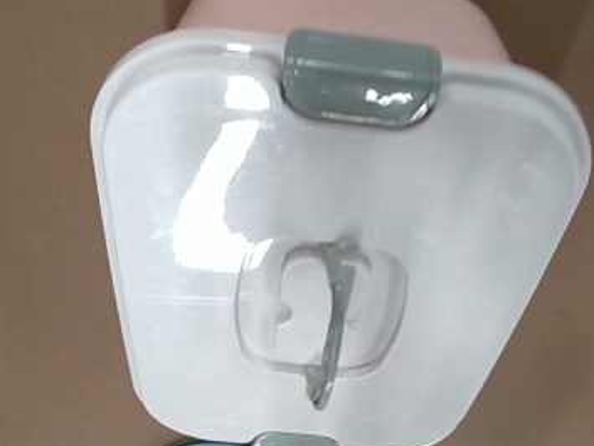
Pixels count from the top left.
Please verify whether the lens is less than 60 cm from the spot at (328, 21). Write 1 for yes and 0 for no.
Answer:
1
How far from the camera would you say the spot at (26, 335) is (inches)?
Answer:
Close to 26.2 in.
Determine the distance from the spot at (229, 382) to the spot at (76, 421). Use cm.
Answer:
Best guess: 43.1 cm.
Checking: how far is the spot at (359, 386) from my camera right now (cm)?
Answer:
About 43.2 cm.
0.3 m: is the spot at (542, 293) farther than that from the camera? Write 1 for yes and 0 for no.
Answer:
1
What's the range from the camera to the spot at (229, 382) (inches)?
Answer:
Around 17.2 in.
